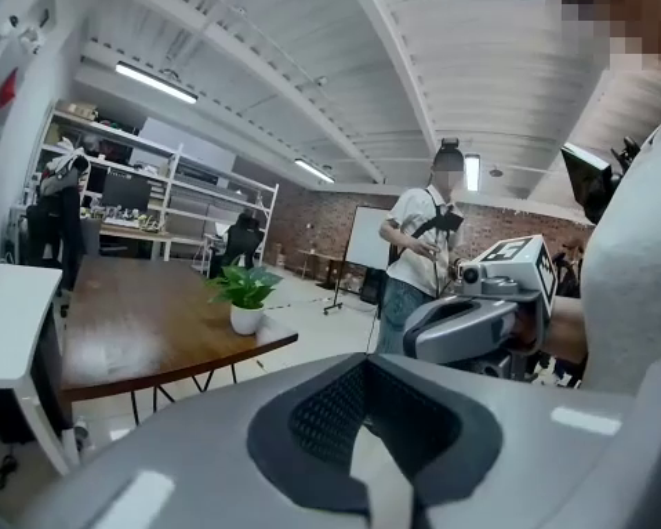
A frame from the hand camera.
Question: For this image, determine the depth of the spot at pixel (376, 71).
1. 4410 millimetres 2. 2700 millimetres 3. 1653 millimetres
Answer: 3

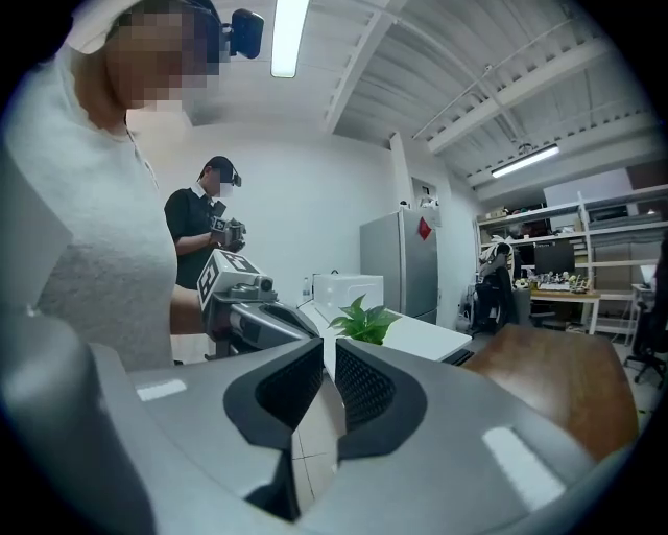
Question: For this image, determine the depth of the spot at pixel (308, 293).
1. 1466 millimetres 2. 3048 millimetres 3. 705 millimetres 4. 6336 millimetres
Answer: 1

